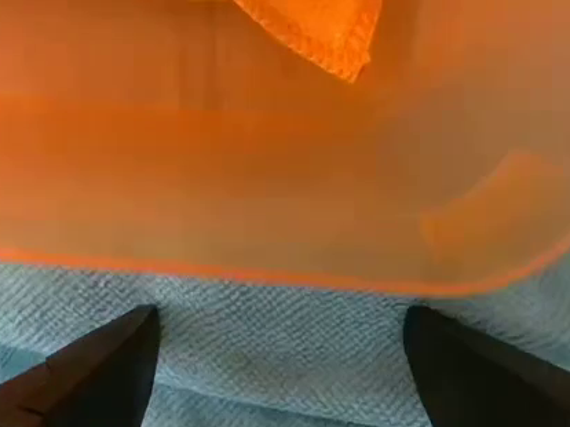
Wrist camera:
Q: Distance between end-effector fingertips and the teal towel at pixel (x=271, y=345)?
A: 0.6 cm.
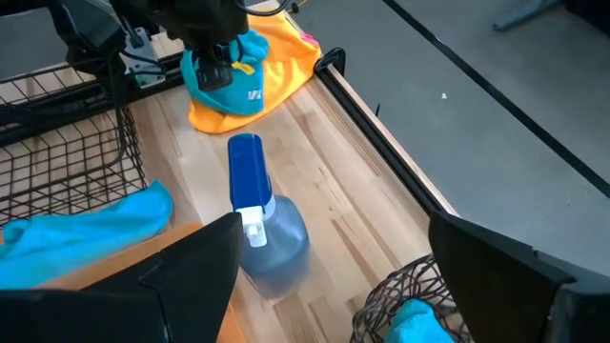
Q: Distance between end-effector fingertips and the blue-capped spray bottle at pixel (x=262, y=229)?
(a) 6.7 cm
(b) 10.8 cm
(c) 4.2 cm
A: (b)
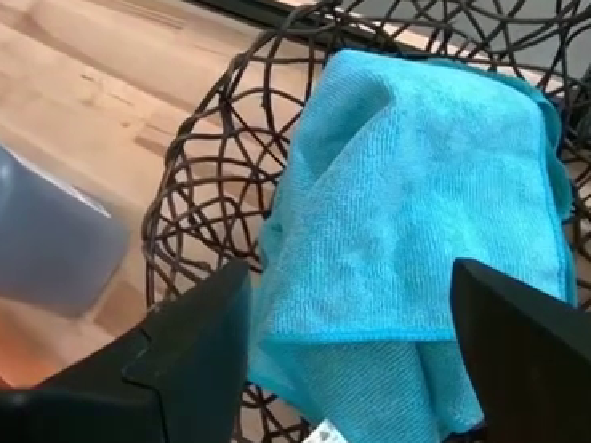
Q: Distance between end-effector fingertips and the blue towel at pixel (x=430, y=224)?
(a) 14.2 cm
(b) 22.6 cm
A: (a)
